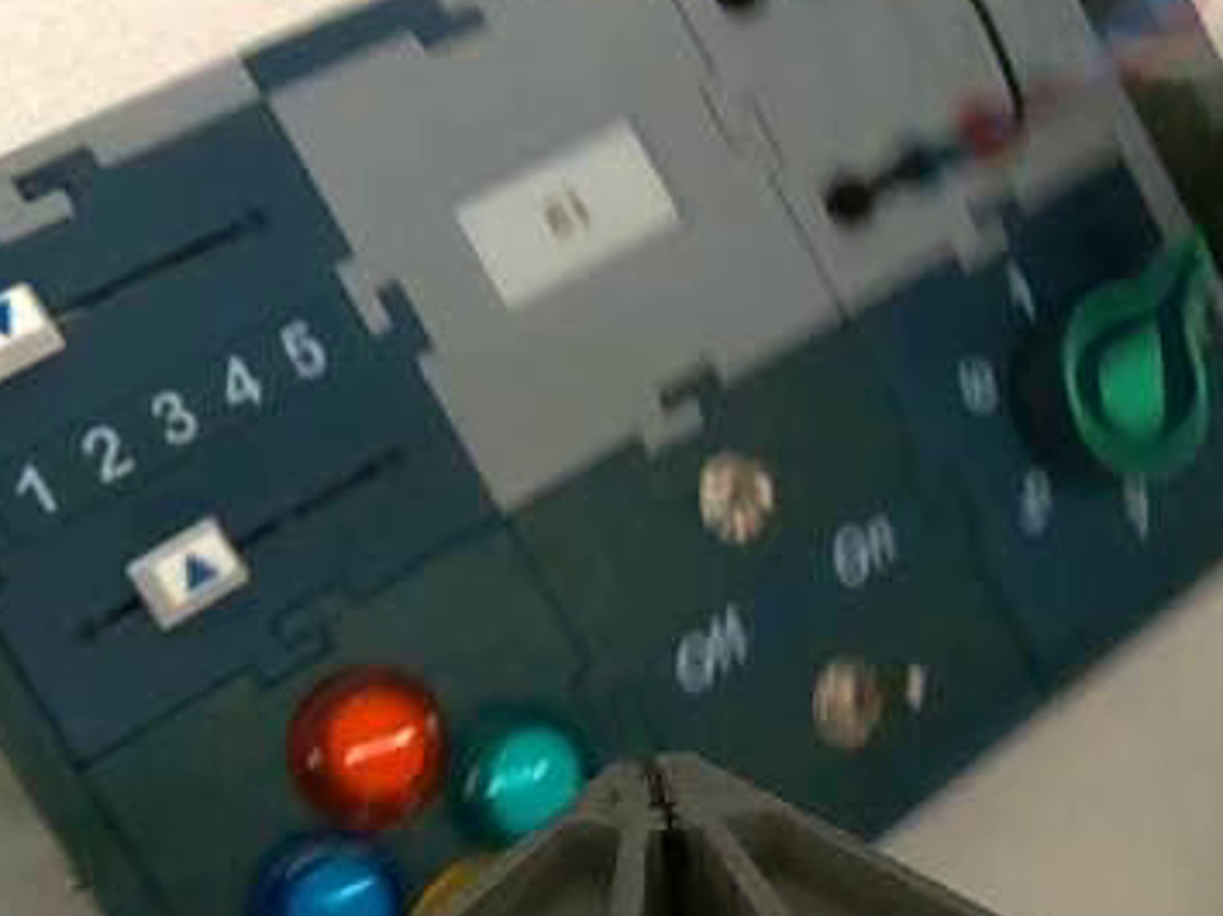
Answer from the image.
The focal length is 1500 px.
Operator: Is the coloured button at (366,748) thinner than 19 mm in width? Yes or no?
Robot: No.
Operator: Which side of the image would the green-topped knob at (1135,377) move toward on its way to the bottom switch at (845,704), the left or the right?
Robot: Left.
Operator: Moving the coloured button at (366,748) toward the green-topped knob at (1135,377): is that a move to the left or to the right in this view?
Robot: Right.
